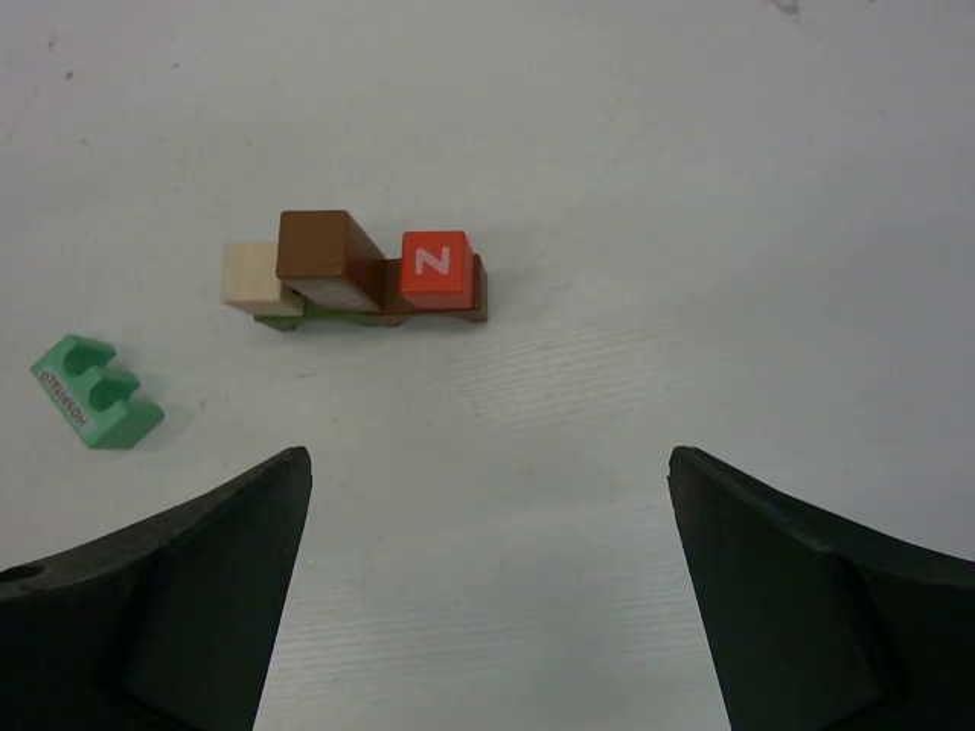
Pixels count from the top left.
To give the tan block at (x=252, y=290) more sideways clearance from the green block at (x=89, y=392), which way should the tan block at (x=252, y=290) be slid in the image, left or right?
A: right
B: left
A
After a 180-degree roll of the camera about its lens axis, is the green block at (x=89, y=392) pictured to the right or left of the brown block at (x=329, y=259)?
A: left
B: right
B
Are both of these false from the camera's view: 'the brown block at (x=329, y=259) is right of the gripper' and 'the gripper is left of the brown block at (x=329, y=259)'?
A: no
B: yes
B
